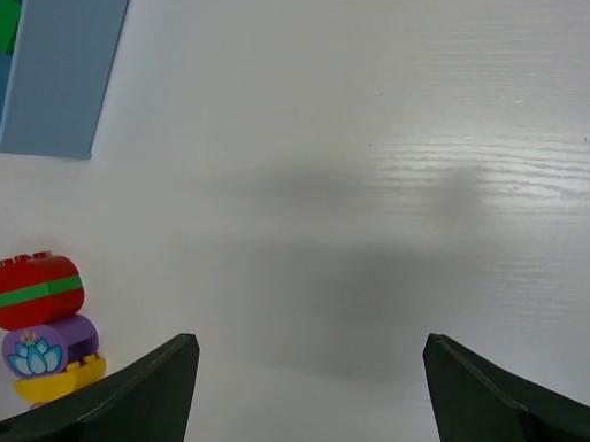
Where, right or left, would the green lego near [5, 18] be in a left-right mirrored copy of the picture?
right
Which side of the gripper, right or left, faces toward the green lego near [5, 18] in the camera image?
left
